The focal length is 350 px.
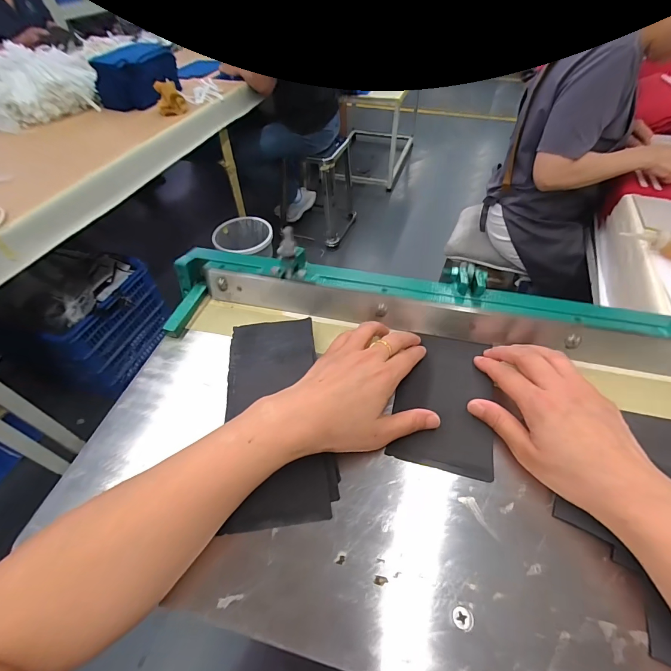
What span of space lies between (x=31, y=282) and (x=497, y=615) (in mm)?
1388

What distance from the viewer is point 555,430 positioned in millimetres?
247

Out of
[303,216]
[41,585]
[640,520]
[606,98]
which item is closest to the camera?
[41,585]

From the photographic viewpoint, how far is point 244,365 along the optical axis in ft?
1.121

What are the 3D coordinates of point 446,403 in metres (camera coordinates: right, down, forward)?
(0.099, 0.061, 0.311)

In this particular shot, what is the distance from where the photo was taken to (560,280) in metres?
1.002

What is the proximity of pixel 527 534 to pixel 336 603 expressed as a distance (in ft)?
0.459

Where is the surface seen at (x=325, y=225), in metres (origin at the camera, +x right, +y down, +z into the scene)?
(-0.059, -0.618, 1.960)

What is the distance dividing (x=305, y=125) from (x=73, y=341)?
1.285 meters

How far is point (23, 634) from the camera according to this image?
0.590ft

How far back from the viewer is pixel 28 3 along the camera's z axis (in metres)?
1.713

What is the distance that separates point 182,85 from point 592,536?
182.0 cm

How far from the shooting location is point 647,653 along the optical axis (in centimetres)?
20.7

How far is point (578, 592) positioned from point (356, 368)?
0.207 m

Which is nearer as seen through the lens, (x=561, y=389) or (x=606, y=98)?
(x=561, y=389)

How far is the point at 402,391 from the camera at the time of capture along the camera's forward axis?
323 mm

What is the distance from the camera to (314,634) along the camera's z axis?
217 mm

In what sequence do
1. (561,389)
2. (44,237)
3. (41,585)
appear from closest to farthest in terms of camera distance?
1. (41,585)
2. (561,389)
3. (44,237)

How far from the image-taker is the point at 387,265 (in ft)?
6.879

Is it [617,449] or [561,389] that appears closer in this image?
[617,449]

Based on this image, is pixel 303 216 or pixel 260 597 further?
pixel 303 216

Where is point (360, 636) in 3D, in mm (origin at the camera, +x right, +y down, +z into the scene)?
(15, 186, 216)

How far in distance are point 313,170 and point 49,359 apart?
1.578 meters
